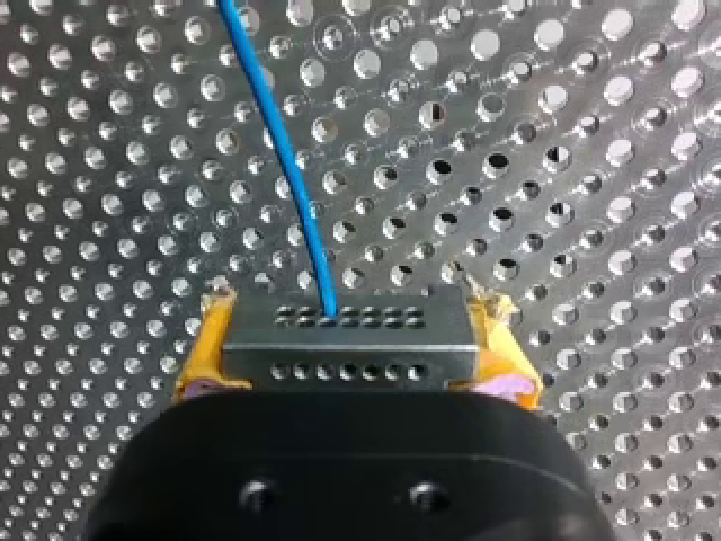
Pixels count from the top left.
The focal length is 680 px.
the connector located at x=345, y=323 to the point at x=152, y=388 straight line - 0.25 m
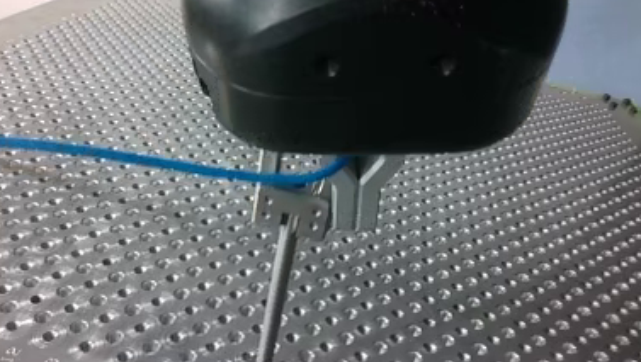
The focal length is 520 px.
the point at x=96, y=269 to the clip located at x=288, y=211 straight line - 0.17 m
